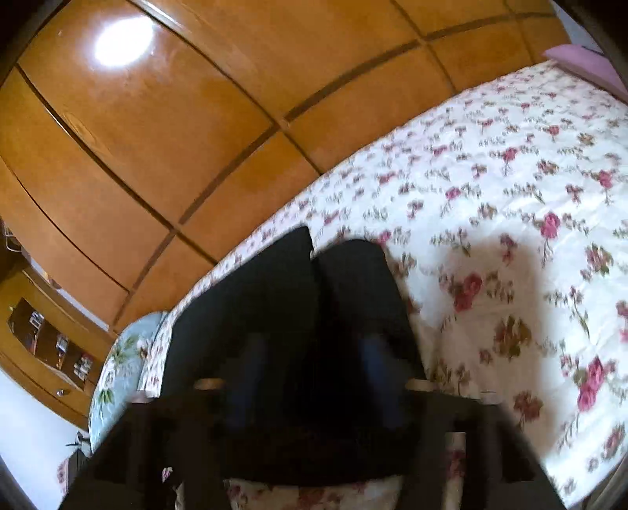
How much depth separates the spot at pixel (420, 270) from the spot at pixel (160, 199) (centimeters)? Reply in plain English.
That's about 32.0 cm.
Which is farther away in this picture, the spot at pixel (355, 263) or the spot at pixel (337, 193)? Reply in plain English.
That's the spot at pixel (337, 193).
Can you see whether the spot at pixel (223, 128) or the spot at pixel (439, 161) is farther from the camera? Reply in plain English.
Probably the spot at pixel (223, 128).
